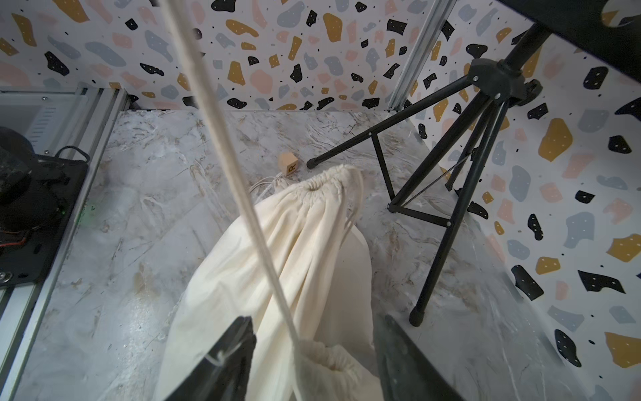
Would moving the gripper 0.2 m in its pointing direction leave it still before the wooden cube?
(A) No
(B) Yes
B

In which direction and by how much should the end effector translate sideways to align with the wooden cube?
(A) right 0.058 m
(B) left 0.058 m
B

